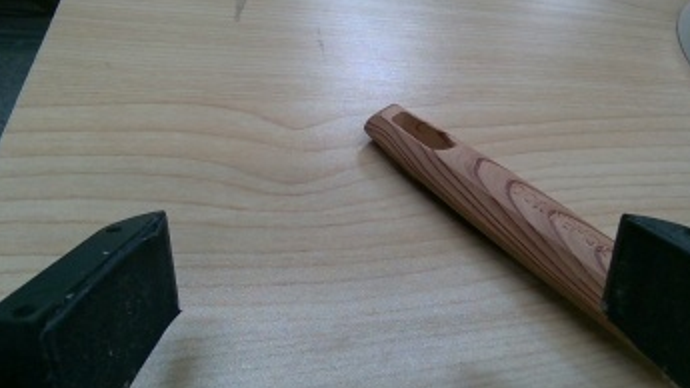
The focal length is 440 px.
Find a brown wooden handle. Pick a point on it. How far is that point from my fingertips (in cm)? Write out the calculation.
Where the fingertips would meet: pixel (382, 227), depth ≈ 11.2 cm
Brown wooden handle: pixel (561, 247), depth ≈ 11.9 cm
Forward = object depth - fingertip depth = 11.9 - 11.2 = 0.7 cm
Right of the fingertips ≈ 5.0 cm
Down from the fingertips ≈ 0.5 cm
Distance = sqrt(forward^2 + right^2 + down^2) = sqrt(0.7^2 + 5.0^2 + 0.5^2) = 5.1 cm
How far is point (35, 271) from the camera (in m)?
0.11
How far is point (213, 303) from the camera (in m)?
0.11
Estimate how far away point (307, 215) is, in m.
0.13
